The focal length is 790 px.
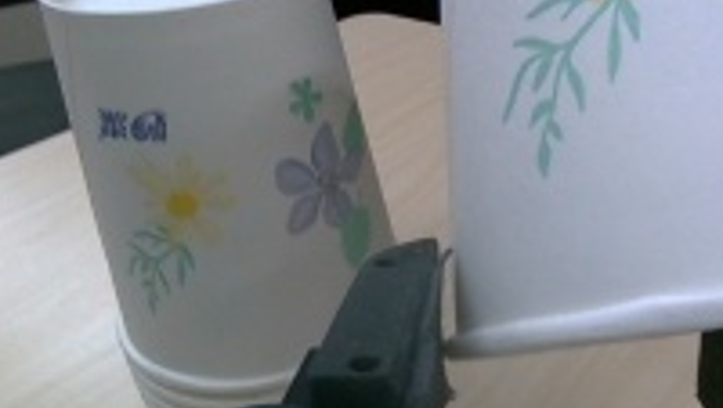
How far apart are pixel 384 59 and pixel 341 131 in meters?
0.451

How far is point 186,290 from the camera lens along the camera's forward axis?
0.555 ft

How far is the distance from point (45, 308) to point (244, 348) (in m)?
0.247

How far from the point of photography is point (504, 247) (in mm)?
100

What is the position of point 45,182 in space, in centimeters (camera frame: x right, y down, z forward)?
(-18.4, -1.2, 50.5)

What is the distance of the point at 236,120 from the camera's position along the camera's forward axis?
0.505 feet

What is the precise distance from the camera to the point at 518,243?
0.326 feet

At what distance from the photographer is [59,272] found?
0.416 metres

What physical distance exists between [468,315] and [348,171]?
0.082 meters

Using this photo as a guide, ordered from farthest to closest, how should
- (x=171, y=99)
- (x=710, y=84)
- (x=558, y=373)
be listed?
1. (x=558, y=373)
2. (x=171, y=99)
3. (x=710, y=84)

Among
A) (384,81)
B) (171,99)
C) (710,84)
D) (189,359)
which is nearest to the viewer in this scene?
(710,84)

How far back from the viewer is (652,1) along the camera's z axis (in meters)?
0.077

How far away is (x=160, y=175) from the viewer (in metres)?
0.158

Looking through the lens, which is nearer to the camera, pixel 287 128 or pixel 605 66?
pixel 605 66

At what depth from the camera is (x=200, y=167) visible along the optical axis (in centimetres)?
15.7

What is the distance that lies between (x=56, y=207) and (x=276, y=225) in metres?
0.344

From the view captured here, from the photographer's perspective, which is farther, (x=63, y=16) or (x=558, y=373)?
(x=558, y=373)

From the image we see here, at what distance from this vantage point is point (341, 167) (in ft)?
0.558

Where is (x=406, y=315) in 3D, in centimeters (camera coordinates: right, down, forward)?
(0.5, 1.2, 8.5)

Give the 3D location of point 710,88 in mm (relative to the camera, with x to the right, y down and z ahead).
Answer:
(35, -12, 75)

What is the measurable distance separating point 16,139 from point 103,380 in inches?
36.91

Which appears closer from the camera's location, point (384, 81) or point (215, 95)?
point (215, 95)

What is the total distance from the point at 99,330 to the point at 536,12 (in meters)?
0.323
